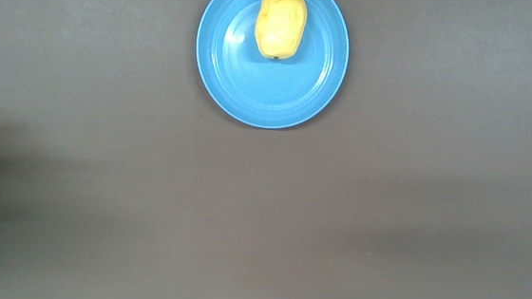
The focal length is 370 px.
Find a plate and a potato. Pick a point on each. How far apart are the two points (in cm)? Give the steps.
Plate: at (283, 88), depth ≈ 50.6 cm
Potato: at (280, 20), depth ≈ 44.1 cm
Offset across the image ≈ 6.6 cm
Depth offset = 50.6 - 44.1 = 6.5 cm
Total distance = √(offset across the image² + depth offset²) = √(6.6² + 6.5²) = 9.3 cm
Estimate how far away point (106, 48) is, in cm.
50.3
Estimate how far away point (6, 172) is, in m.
0.551
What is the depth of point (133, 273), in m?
0.590
